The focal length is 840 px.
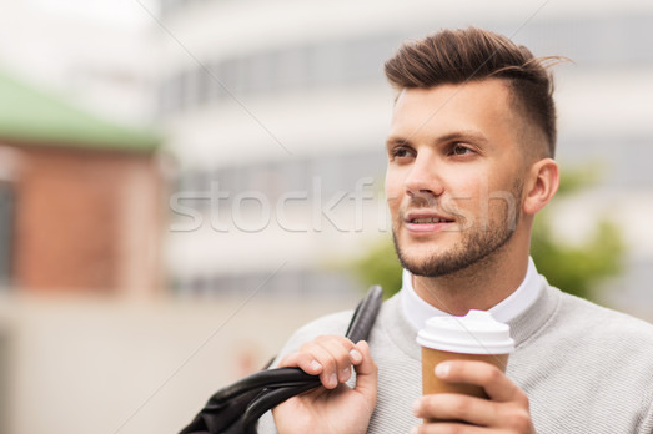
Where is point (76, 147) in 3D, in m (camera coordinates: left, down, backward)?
(7.03, -1.95, -23.69)

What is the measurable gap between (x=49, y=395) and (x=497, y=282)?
13088mm

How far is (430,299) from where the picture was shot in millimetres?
2465

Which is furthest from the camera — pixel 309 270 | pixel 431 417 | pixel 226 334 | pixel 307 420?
pixel 309 270

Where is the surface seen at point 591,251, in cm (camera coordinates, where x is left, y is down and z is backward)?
(-416, 54, -1310)

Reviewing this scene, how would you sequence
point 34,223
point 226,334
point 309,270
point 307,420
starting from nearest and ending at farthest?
point 307,420, point 226,334, point 34,223, point 309,270

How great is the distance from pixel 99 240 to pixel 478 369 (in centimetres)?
2355

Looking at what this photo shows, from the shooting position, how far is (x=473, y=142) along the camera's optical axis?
2301mm

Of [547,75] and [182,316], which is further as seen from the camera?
[182,316]

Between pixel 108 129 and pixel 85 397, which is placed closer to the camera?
pixel 85 397

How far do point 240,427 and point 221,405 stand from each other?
79 millimetres

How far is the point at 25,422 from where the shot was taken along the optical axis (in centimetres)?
1435

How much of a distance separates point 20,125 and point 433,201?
22.2 meters

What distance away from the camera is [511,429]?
5.84 feet

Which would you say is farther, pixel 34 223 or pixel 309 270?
pixel 309 270

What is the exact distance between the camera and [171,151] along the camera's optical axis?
2591 centimetres

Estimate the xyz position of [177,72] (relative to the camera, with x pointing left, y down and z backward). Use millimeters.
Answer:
(6461, -6275, -36457)

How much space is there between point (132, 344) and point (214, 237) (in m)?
20.1

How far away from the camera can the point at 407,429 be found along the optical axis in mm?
2310

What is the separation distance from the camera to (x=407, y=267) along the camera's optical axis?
229cm

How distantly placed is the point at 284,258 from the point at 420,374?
2918cm

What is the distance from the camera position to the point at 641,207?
27465 mm

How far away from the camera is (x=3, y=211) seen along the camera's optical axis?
22.7 meters
